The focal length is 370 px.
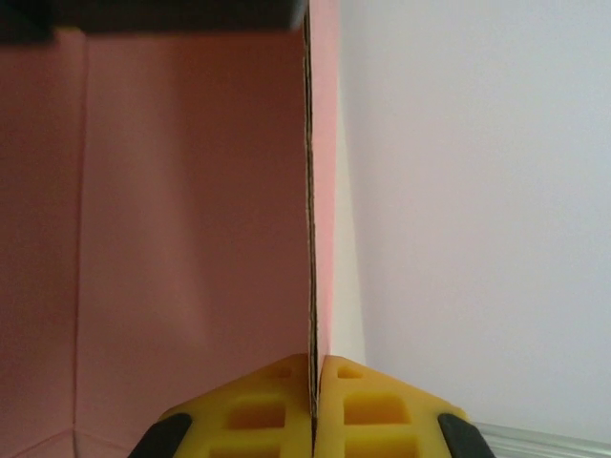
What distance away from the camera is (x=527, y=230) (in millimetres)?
513

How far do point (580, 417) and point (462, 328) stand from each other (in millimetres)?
230

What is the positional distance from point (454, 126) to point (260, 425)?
501 millimetres

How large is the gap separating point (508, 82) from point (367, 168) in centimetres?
20.9

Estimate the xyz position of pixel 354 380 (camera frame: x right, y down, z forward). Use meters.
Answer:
(0.010, 0.031, 0.076)

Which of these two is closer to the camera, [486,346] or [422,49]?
[422,49]

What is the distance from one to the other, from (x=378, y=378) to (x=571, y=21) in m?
0.51

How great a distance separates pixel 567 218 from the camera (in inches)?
19.24

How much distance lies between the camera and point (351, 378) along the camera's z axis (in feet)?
0.26

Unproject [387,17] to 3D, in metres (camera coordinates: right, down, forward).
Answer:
(0.102, -0.269, 0.471)

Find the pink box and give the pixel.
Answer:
(192, 219)

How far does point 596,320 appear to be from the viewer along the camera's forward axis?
0.53 metres

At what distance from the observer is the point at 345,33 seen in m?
0.49

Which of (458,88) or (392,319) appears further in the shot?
(392,319)

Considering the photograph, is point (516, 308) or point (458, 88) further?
point (516, 308)

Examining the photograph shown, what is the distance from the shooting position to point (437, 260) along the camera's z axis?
0.58m

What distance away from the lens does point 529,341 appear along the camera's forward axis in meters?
0.57

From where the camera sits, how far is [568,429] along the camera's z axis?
0.61 metres
